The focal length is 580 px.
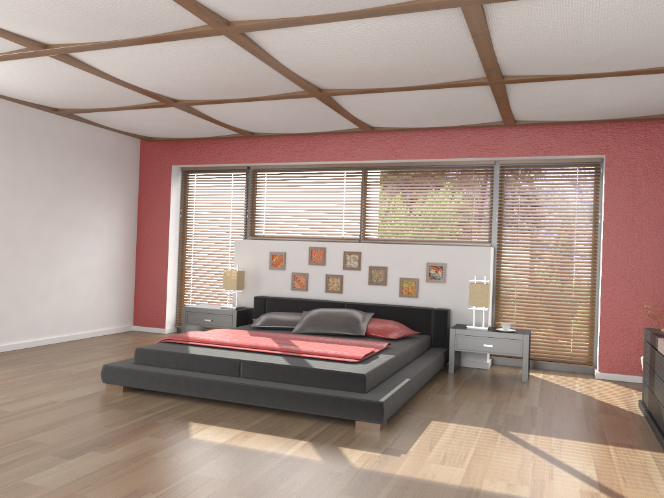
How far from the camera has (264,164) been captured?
268 inches

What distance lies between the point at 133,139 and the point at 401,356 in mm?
4630

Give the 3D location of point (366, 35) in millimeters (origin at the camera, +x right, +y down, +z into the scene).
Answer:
(197, -1232, 3325)

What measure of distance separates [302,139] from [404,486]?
455 centimetres

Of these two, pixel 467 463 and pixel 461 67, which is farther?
pixel 461 67

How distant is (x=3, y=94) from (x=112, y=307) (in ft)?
9.37

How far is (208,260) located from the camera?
7.15 meters

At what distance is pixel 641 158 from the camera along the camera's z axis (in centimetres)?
529

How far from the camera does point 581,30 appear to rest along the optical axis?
3.10 meters

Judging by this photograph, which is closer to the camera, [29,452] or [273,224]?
[29,452]

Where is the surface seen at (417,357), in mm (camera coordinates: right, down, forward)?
(759, 966, 5117)

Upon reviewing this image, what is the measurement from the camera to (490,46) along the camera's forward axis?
346 centimetres

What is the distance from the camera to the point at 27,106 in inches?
213

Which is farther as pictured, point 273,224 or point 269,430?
point 273,224

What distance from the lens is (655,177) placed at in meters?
5.25

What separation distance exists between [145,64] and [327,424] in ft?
8.92

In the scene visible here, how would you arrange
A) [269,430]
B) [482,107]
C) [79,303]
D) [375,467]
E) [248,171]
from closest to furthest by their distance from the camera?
1. [375,467]
2. [269,430]
3. [482,107]
4. [79,303]
5. [248,171]

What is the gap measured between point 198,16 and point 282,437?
2.43 metres

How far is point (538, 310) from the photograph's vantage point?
18.9 ft

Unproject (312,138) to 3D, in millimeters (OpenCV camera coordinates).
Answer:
(-223, -1248, 6490)

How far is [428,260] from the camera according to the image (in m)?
5.88

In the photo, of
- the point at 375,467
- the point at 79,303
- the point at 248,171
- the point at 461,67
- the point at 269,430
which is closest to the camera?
the point at 375,467

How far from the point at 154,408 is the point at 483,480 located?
2.18m
